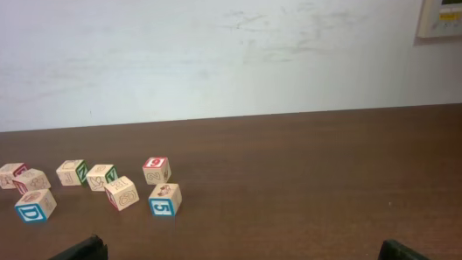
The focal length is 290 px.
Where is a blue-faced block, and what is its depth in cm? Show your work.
Pixel: (35, 205)
Edge pixels: (29, 192), (43, 221)
Size in the image = √((43 - 29)² + (221 - 192)²) = 32 px
Physical size ≈ 4.4 cm
Depth = focal length · physical size / size in the image = 290 · 4.4 / 32 = 39.9 cm
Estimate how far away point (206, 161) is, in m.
0.478
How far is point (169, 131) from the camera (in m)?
0.591
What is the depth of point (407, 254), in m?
0.080
